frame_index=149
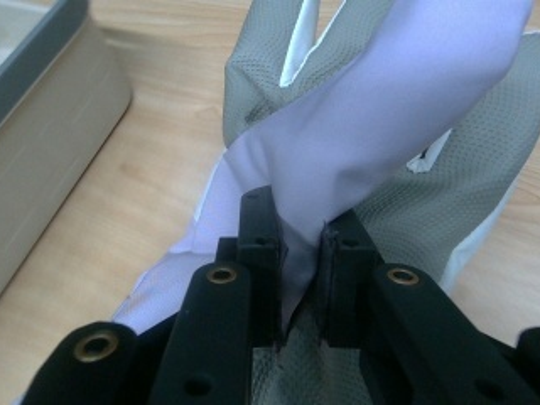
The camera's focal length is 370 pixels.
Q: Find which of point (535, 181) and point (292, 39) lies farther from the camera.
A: point (535, 181)
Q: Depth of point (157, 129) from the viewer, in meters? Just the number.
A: 0.251
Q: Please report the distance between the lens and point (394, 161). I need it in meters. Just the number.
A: 0.080
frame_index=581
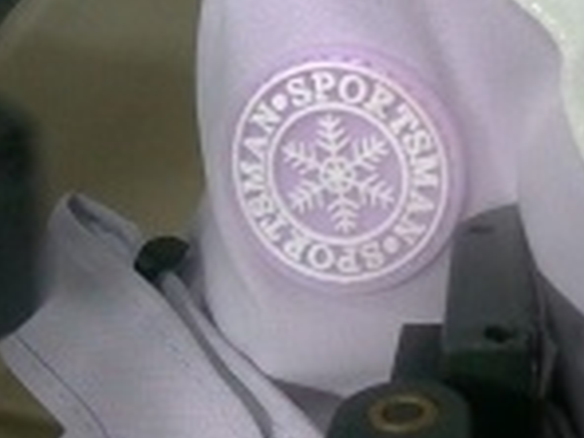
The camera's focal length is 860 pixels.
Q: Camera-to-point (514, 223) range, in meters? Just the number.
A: 0.087
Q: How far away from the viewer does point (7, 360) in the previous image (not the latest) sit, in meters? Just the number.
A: 0.194
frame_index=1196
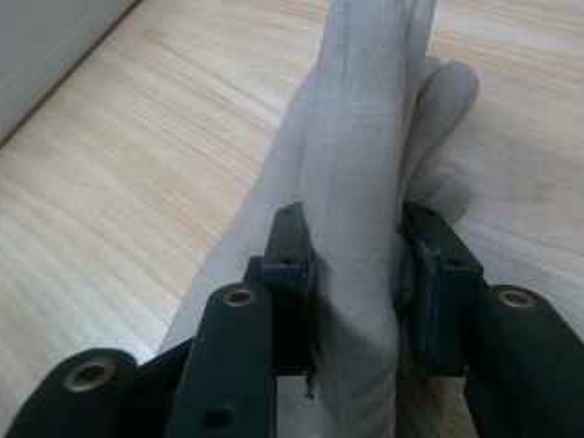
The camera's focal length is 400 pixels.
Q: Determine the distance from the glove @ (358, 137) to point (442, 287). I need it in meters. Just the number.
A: 0.034
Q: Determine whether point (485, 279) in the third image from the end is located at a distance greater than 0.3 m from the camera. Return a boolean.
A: false
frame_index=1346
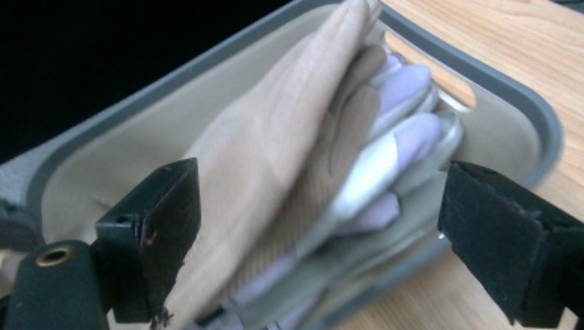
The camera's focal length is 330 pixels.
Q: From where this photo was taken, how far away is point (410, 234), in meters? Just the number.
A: 0.184
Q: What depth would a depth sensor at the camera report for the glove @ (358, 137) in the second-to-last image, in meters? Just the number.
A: 0.082
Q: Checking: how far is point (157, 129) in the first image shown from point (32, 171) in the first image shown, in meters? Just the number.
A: 0.083
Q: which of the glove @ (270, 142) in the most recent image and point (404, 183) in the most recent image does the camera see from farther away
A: point (404, 183) in the most recent image
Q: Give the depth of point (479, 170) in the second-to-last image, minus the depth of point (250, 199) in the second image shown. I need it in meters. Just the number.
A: 0.041
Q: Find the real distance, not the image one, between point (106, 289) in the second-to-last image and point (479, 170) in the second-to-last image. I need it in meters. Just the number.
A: 0.148
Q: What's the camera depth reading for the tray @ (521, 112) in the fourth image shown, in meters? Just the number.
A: 0.156
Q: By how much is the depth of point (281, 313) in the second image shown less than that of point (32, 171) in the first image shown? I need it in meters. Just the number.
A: 0.101
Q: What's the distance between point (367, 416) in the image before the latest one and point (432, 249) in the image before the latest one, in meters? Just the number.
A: 0.037
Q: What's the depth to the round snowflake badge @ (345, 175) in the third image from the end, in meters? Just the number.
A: 0.090
